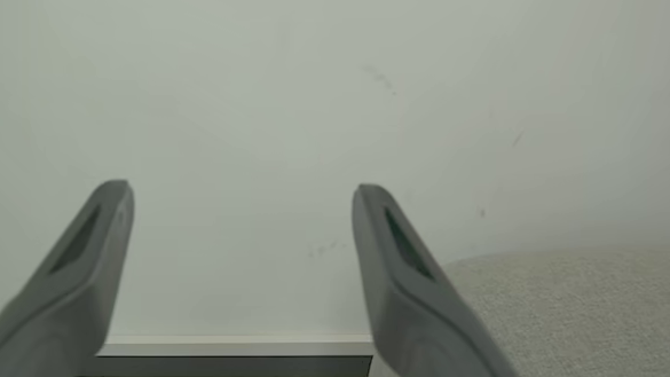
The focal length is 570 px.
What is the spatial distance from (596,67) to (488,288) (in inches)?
13.56

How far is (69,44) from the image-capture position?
59.6 cm

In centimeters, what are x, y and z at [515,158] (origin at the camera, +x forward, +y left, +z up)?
(69.6, -20.9, 3.6)

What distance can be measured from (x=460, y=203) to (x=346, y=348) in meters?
0.257

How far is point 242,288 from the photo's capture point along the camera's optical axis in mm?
751

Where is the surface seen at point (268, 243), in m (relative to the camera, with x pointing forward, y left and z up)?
(0.724, 0.088, -0.072)

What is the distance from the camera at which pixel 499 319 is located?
16.04 inches

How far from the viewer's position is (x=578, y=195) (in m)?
0.723

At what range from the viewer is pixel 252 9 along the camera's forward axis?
1.965 feet

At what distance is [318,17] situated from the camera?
608 millimetres

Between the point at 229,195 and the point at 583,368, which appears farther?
the point at 229,195

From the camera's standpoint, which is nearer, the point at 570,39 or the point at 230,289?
the point at 570,39

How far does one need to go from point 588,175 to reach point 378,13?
32.2 cm

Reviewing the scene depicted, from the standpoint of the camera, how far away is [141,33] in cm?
59.9

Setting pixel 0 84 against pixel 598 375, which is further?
pixel 0 84

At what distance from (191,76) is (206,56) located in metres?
0.029

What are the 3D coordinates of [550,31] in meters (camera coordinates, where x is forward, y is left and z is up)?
(0.634, -0.229, 0.170)

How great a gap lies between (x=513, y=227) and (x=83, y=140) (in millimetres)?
544

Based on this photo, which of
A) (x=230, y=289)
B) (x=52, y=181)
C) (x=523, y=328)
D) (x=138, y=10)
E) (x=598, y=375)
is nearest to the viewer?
(x=598, y=375)

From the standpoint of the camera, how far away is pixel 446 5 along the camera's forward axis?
615 millimetres

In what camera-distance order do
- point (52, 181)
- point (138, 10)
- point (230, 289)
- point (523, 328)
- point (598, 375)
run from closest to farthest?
point (598, 375), point (523, 328), point (138, 10), point (52, 181), point (230, 289)

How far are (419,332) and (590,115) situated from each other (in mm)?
665

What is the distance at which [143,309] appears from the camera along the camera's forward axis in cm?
75.7
